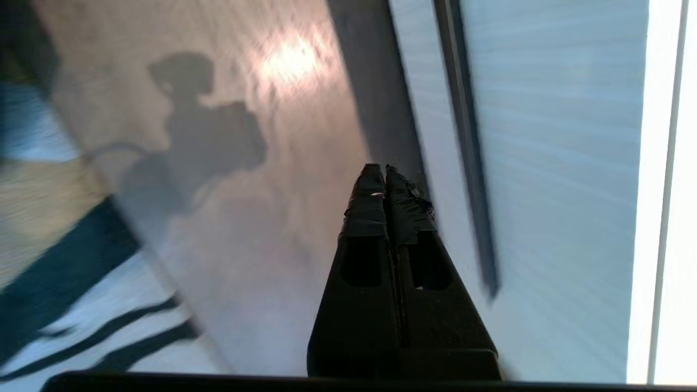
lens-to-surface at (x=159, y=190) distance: 53.0 cm
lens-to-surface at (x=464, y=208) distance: 36.9 cm
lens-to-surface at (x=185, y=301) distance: 59.4 cm
